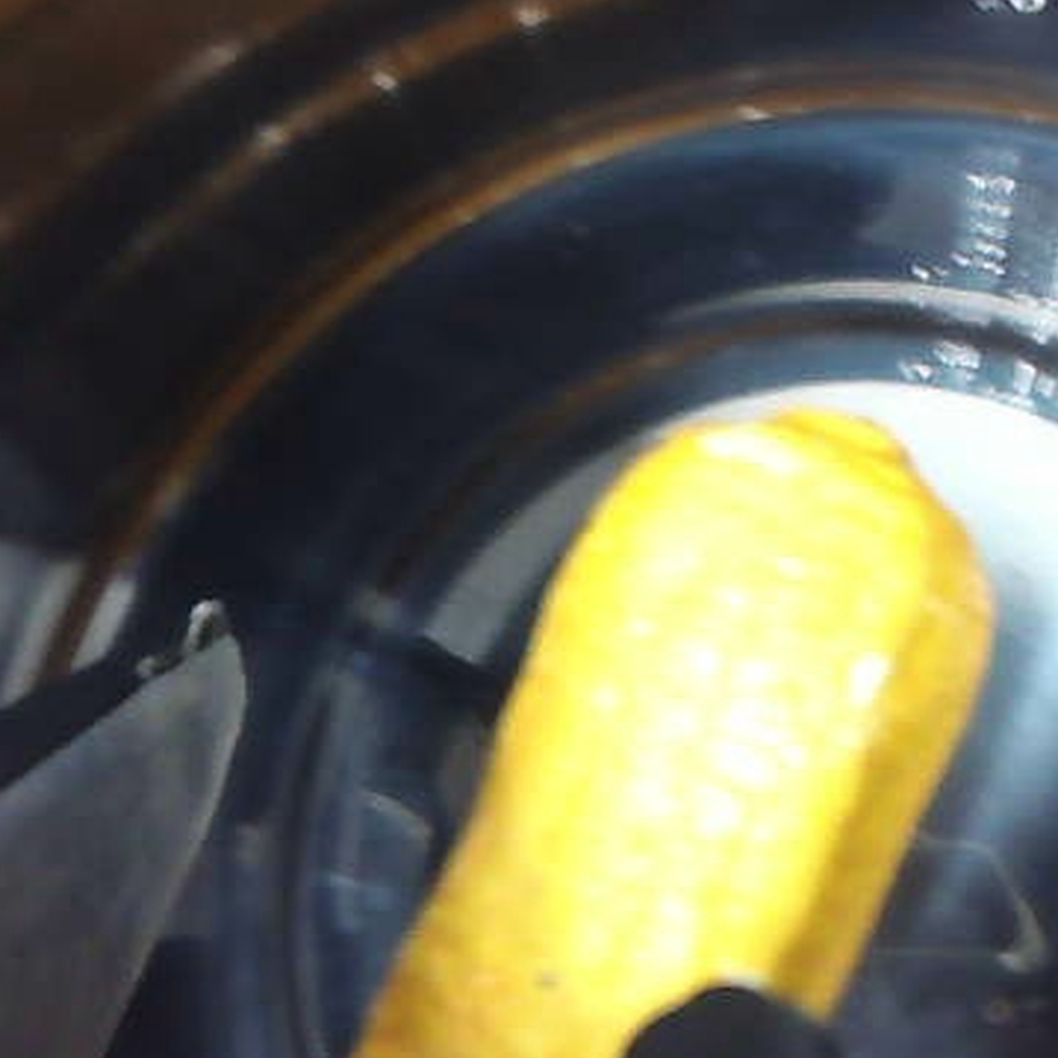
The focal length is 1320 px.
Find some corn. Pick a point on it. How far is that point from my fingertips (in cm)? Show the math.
Where the fingertips would meet: at (707, 643), depth ≈ 13.4 cm
Corn: at (711, 773), depth ≈ 11.2 cm
Forward = object depth − fingertip depth = 11.2 − 13.4 = -2.2 cm
Right of the fingertips ≈ 0.0 cm
Down from the fingertips ≈ 0.7 cm
Distance = √(forward² + right² + down²) = √((-2.2)² + 0.0² + 0.7²) = 2.3 cm
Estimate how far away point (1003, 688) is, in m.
0.190
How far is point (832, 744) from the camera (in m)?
0.111
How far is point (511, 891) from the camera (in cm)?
11.5
